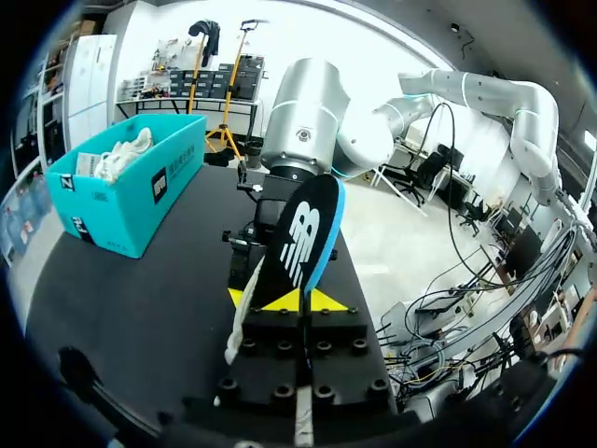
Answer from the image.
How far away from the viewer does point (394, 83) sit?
242 cm.
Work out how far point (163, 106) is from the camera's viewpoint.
218 cm.
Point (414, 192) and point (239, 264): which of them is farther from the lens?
Point (414, 192).
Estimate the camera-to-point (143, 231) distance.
26 cm.
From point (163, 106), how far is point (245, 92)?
155 cm.
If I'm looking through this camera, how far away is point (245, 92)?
205 cm.
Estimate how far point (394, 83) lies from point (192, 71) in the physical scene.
302 cm.
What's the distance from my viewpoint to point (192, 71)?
169 cm.
